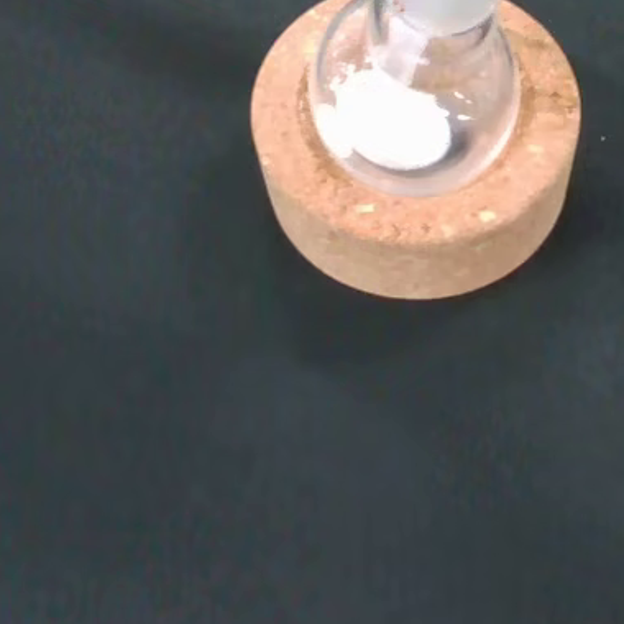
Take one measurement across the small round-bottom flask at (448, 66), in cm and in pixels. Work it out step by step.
True span: about 4.6 cm
Endpoints: (333, 21), (518, 93)
Span in pixels = sqrt((518 - 333)^2 + (93 - 21)^2) = 199 px
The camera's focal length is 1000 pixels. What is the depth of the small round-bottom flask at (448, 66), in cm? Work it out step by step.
Distance = focal length * true span / span in pixels = 1000 * 4.6 / 199 = 23.1 cm
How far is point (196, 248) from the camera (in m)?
0.252
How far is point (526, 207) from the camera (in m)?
0.227
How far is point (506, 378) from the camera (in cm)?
23.7
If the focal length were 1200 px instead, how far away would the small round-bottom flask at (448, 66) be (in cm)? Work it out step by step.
Distance = focal length * true span / span in pixels = 1200 * 4.6 / 199 = 27.7 cm
